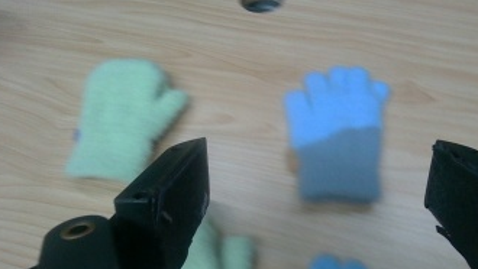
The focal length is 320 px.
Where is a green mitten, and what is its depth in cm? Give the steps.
Position in the image: (132, 107)
Opposite edges: (81, 111), (164, 131)
Size in pixels = √((164 − 81)² + (131 − 111)²) = 85 px
True size ≈ 6.9 cm
Distance = focal length × true size ÷ size in pixels = 320 × 6.9 ÷ 85 = 26.0 cm
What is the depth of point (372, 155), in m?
0.230
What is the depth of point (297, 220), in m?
0.220
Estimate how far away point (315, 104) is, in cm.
26.2
